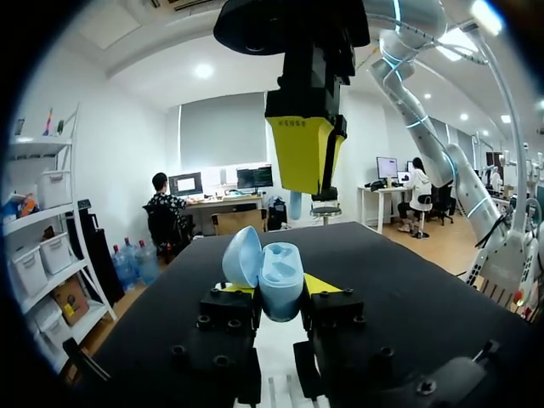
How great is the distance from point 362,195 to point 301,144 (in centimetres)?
283.7

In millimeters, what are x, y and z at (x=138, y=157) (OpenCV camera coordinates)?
(-2044, -716, 1897)

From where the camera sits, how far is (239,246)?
0.093 meters

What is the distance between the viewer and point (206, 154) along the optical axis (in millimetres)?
2680

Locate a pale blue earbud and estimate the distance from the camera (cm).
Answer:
(295, 205), 10.7 cm

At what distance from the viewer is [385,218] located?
2.786 metres

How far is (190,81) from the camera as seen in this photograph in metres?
1.857

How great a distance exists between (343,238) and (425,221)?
299.1cm

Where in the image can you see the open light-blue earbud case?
[270, 274]

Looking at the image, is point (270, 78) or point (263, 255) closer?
point (263, 255)

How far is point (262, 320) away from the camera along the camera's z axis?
0.752ft

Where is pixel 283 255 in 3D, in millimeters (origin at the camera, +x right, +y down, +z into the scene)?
(2, 29, 105)

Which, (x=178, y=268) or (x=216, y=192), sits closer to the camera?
(x=178, y=268)

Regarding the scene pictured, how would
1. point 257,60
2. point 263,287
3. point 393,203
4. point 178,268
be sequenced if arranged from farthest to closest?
1. point 393,203
2. point 257,60
3. point 178,268
4. point 263,287

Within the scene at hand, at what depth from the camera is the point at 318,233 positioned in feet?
2.076

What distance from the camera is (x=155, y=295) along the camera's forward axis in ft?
0.924

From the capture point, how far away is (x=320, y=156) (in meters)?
0.072

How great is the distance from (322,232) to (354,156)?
2.441m

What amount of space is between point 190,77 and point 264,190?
2.084m
